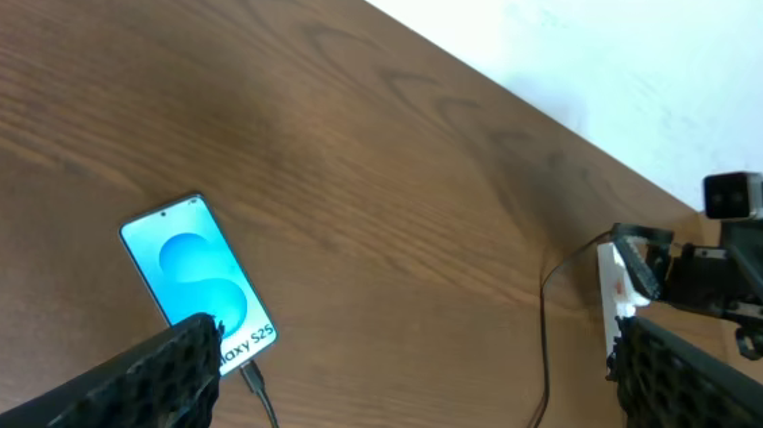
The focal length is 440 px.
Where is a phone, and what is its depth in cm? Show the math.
Pixel: (193, 274)
Endpoints: (157, 210), (242, 362)
Span in pixels = √((242 − 157)² + (362 − 210)²) = 174 px
Physical span ≈ 14.3 cm
Depth = focal length × physical span / span in pixels = 440 × 14.3 / 174 = 36.2 cm
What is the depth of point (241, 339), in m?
0.364
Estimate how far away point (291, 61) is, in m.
0.493
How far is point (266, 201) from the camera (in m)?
0.424
